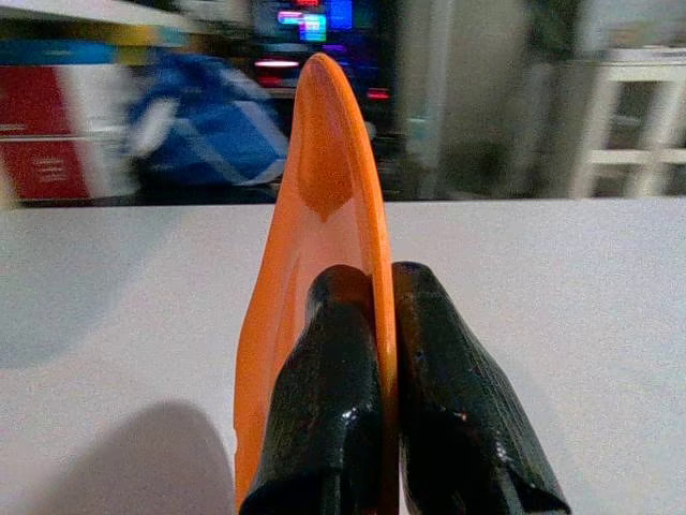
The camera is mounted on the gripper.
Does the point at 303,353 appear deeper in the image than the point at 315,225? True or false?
false
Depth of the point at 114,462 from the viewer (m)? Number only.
0.244
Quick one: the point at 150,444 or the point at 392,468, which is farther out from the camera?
point at 150,444
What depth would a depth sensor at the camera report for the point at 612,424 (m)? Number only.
0.267
